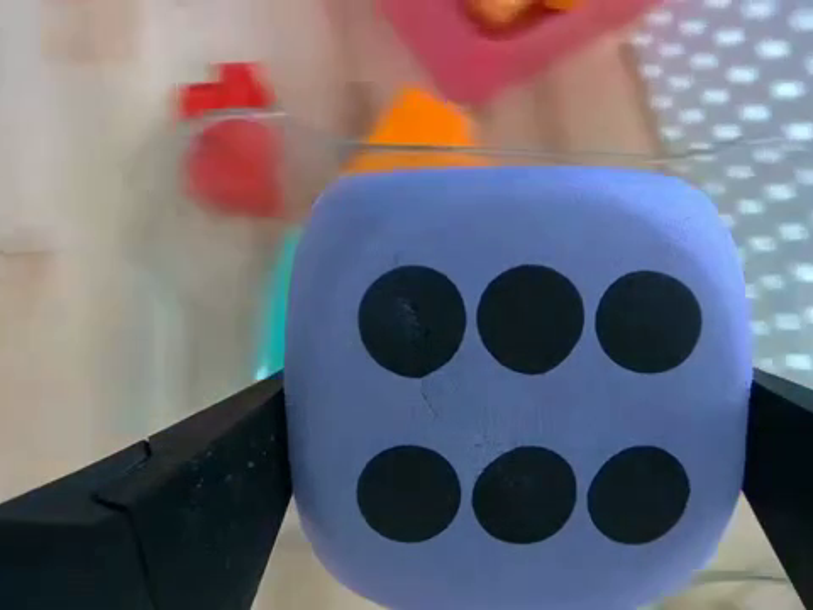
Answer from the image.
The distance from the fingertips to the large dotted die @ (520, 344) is 2.4 centimeters.
